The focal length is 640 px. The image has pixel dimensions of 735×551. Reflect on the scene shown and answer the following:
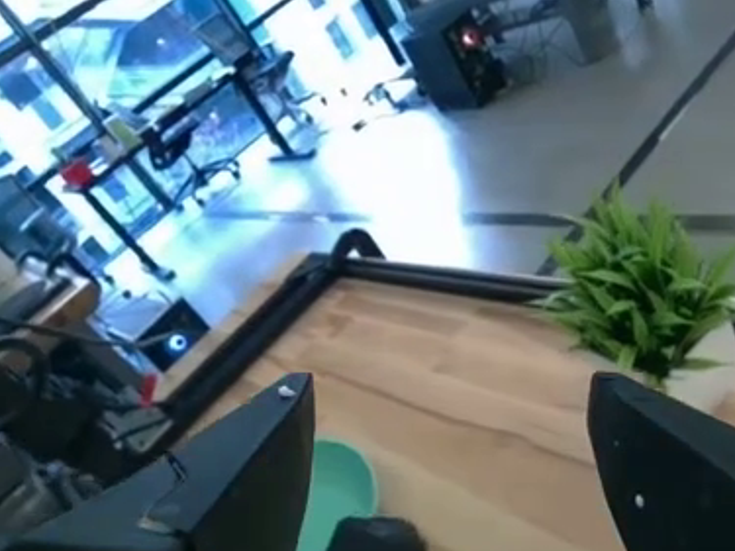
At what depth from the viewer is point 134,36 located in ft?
14.15

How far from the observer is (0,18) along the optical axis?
401.9 cm

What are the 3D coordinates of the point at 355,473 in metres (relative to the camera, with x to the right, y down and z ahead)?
(-0.010, 0.165, 0.529)

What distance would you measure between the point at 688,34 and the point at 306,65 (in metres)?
2.65

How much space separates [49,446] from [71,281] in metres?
1.18

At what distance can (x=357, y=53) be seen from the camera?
463.6 centimetres

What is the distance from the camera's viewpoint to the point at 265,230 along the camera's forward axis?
3729mm

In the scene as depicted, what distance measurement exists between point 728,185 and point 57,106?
12.828ft

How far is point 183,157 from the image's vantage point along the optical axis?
446.7 centimetres

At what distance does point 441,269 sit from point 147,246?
157.12 inches

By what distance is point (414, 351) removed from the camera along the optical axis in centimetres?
64.3

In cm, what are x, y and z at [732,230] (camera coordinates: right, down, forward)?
(100.4, -12.5, 170.2)

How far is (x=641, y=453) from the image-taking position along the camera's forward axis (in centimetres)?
8.5

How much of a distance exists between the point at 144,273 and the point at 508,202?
2650 mm

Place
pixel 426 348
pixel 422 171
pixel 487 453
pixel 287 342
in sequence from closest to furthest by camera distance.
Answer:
1. pixel 487 453
2. pixel 426 348
3. pixel 287 342
4. pixel 422 171

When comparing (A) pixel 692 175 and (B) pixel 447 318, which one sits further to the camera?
(A) pixel 692 175

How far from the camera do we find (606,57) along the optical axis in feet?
10.11

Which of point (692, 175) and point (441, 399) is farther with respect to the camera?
point (692, 175)

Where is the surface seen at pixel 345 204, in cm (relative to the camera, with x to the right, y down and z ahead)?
(-10.8, -36.4, 336.1)

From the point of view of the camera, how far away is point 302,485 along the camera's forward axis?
0.10m

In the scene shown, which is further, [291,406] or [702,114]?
[702,114]

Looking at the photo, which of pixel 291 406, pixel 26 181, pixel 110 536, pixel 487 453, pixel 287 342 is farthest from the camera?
pixel 26 181

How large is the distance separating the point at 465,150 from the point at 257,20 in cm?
218.0
